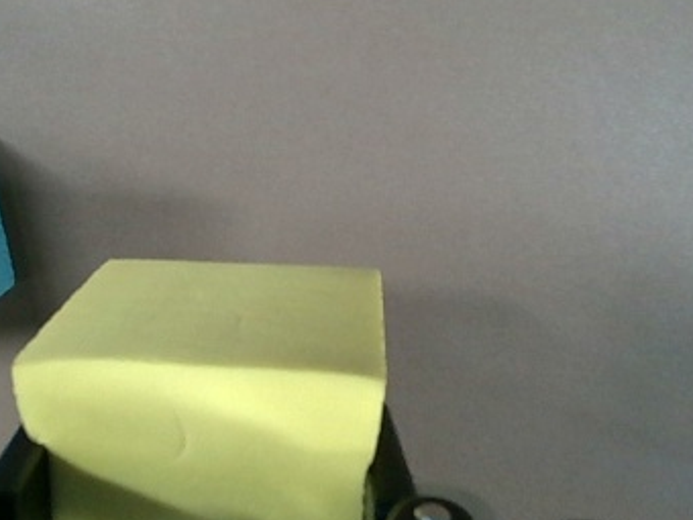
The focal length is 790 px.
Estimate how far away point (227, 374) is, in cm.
12.6
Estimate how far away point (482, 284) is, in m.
0.27
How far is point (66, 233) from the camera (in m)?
0.28
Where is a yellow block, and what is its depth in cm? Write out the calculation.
Position in the image: (202, 396)
Edge pixels: (51, 453), (371, 453)
Span in pixels = 371 − 51 = 320 px
Real span ≈ 5.3 cm
Depth = focal length × real span / span in pixels = 790 × 5.3 / 320 = 13.1 cm
